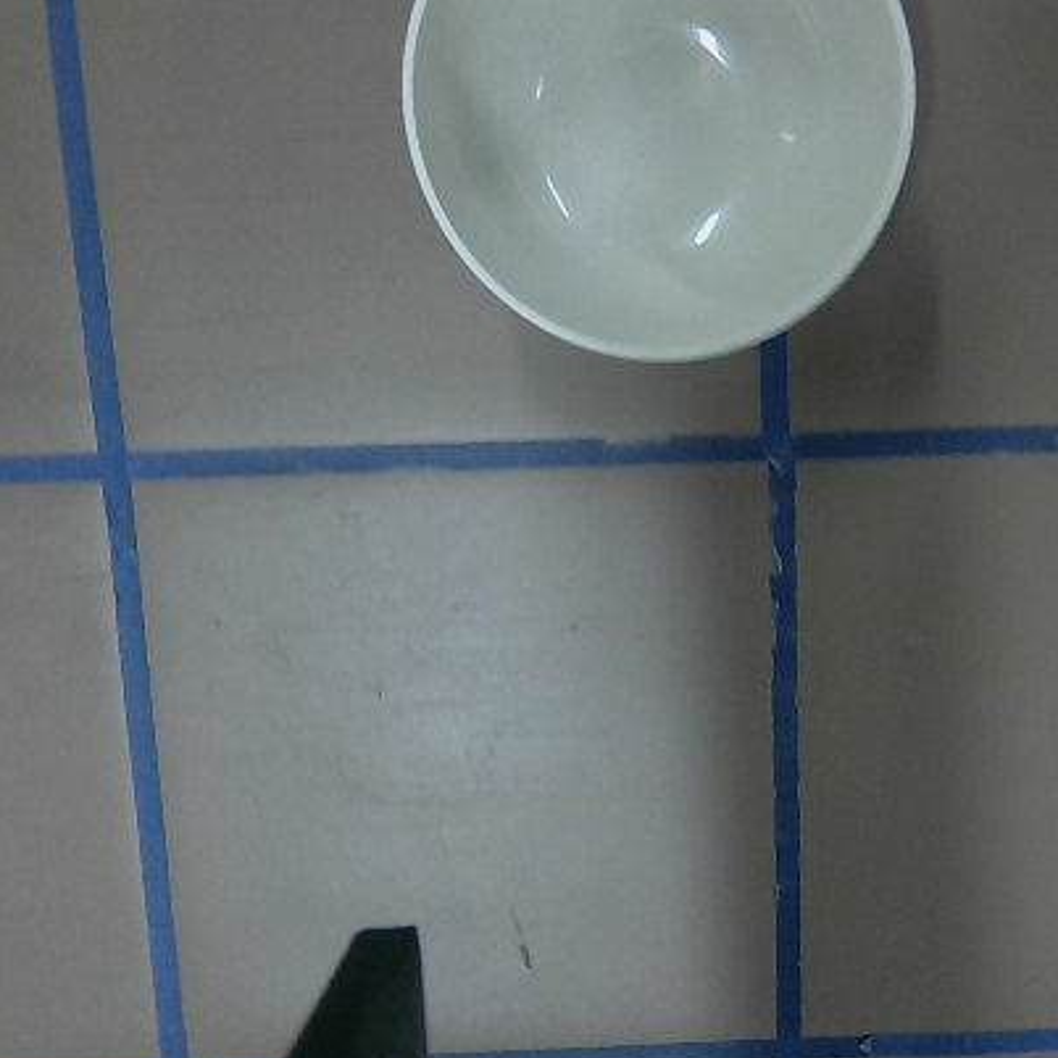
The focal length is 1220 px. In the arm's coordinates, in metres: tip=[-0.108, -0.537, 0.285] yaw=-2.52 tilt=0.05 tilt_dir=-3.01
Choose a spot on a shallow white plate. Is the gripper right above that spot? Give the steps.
Shallow white plate: pixel (661, 69)
Spot straight below the gripper: (698, 555)
Offset right in the image: about -0.009 m
Offset up in the image: about 0.173 m
Image right, in the arm's axes = (cos(yaw), sin(yaw)) = (cos(-2.52), sin(-2.52)) = (-0.813, -0.582)
Image up, in the arm's axes = (-sin(yaw), cos(yaw)) = (0.582, -0.813)
Move = offset right * image right + offset up * image up = -0.009 * (-0.813, -0.582) + 0.173 * (0.582, -0.813) = (0.108, -0.135) m
Goal = tip + move = (-0.108, -0.537) + (0.108, -0.135) = (0.000, -0.672) m
Length of the move = sqrt(0.108^2 + (-0.135)^2) = 0.173 m
Lined up (within 0.02 m)? 0.173 >= 0.02, so no
